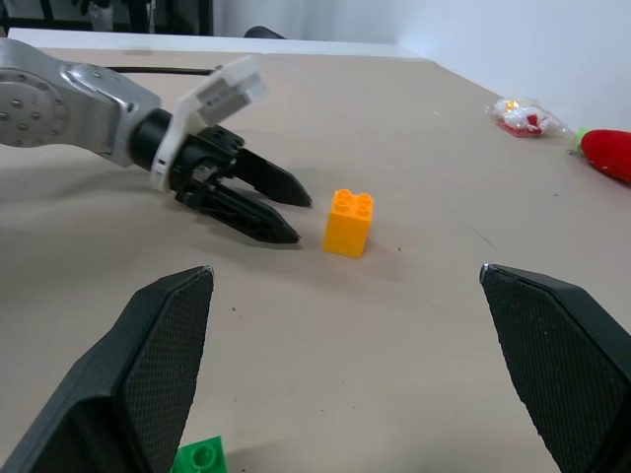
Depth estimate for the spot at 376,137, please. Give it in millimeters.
473 millimeters
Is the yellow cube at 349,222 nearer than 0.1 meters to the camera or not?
No
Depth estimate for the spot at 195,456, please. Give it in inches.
5.6 inches
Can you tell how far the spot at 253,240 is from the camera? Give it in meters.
0.292 meters
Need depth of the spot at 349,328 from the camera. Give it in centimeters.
23.7 centimeters
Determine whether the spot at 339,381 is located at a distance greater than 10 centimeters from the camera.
Yes
